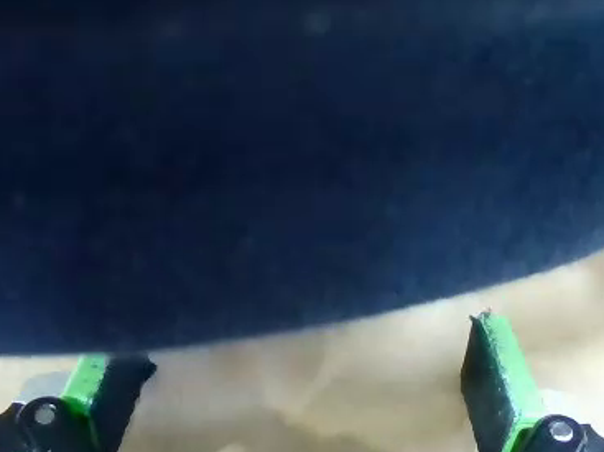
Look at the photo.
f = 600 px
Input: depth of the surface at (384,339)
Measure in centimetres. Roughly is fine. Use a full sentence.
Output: Relative to the camera, the surface at (384,339) sits at a depth of 28 cm.
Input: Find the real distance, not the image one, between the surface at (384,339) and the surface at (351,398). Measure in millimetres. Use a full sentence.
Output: Measured point to point, the surface at (384,339) and the surface at (351,398) are 35 mm apart.
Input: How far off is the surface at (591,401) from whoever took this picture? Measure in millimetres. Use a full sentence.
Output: The surface at (591,401) lies at roughly 258 mm from the camera.
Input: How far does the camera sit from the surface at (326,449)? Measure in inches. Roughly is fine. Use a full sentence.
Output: In camera coordinates, the surface at (326,449) has a depth of 9 in.
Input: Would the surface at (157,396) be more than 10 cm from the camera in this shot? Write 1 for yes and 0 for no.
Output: 1
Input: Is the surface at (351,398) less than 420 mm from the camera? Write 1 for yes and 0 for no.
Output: 1
